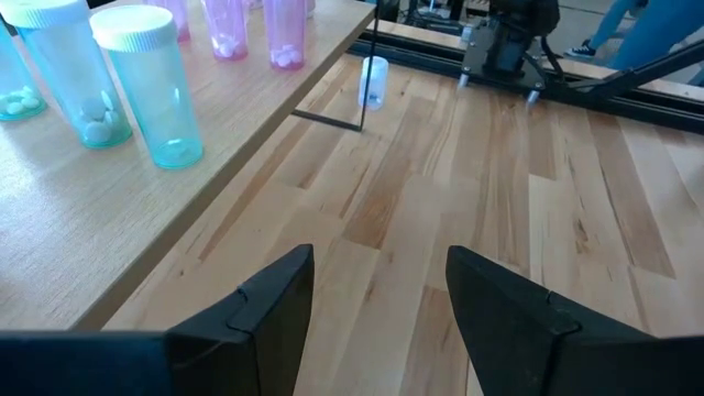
> Does the direction the gripper faces take it within 5 centimeters of the pink bottle at [235, 50]? Write 1 for yes and 0 for no.
0
> what sideways move puts the gripper in line with the white cap at [133, 28]? Use centimeters. A rough figure will do. Number only. Use signs: + is right.
-9
> Measured only along the gripper's pointing direction, how far away from the fingertips is the pink bottle at [235, 50]? Use centimeters. A rough figure will do. Number only.
16
> How far must you still advance to be level with the white cap at [133, 28]? Use centimeters. A rough figure will do. Number only.
4
